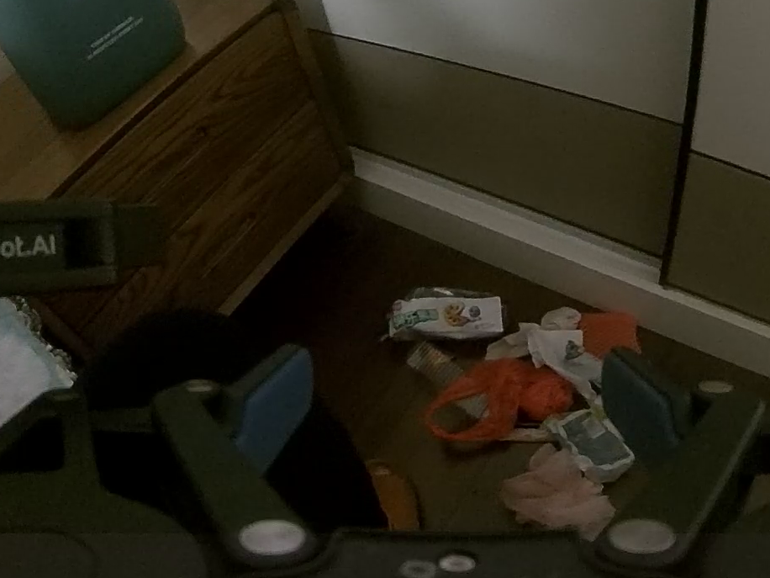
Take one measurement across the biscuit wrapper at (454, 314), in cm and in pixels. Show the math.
Real size: about 16.1 cm
Edge pixels: (389, 314), (503, 314)
Apparent size = 503 - 389 = 114 px
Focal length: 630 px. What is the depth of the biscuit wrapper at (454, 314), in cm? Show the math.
Depth = focal length * real size / apparent size = 630 * 16.1 / 114 = 89.0 cm
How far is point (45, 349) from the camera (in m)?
0.470
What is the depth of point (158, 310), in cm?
74.5
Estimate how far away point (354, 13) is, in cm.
80.7
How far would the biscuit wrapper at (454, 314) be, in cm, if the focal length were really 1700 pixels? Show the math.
Depth = focal length * real size / apparent size = 1700 * 16.1 / 114 = 240.1 cm
